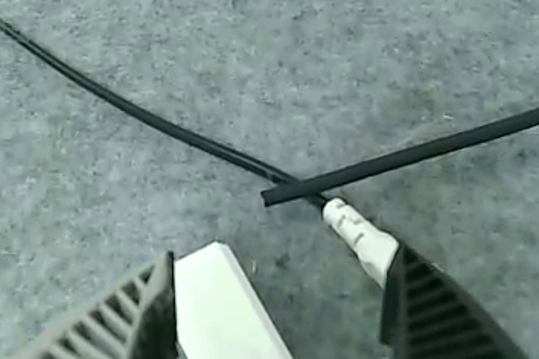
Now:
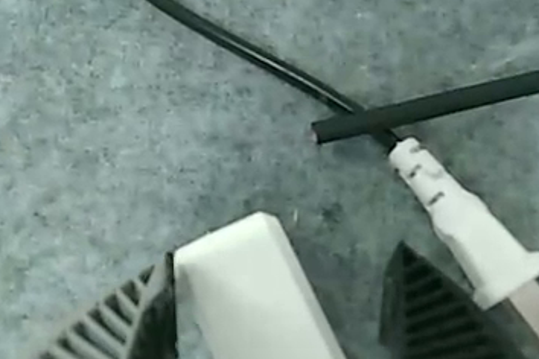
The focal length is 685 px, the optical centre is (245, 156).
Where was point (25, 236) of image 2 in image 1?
[42, 296]
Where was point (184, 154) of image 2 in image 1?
[166, 226]
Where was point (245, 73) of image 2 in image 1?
[211, 164]
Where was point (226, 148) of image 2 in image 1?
[197, 219]
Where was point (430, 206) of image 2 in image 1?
[355, 245]
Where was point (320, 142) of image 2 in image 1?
[267, 205]
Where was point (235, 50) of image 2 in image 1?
[202, 147]
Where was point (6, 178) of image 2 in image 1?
[29, 253]
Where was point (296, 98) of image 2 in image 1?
[250, 179]
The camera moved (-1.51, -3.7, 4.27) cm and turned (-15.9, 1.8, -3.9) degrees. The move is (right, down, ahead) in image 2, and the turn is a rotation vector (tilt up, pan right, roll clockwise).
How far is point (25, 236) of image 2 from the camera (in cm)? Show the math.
Same point in image 1: (42, 296)
Lens distortion: small
Corrected for the turn = (42, 296) rotated by (15.9, -1.8, 3.9) degrees = (19, 90)
Disparity in y = 90 - 236 = -146 px
Pixels from centre = 90 - 156 = -66 px
Depth = (focal length * move down - pixels from centre * move ahead) / disparity = (685 * (-3.7) - (-66) * 4.27) / (-146) = (-2534.5 - (-281.82)) / (-146) = -2252.68 / (-146) = 15.4 cm
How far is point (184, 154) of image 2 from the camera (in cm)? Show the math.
Same point in image 1: (166, 226)
Lens distortion: small
Corrected for the turn = (166, 226) rotated by (15.9, -1.8, 3.9) degrees = (145, 28)
Disparity in y = 28 - 154 = -126 px
Pixels from centre = 28 - 156 = -128 px
Depth = (focal length * move down - pixels from centre * move ahead) / disparity = (685 * (-3.7) - (-128) * 4.27) / (-126) = (-2534.5 - (-546.56)) / (-126) = -1987.94 / (-126) = 15.8 cm
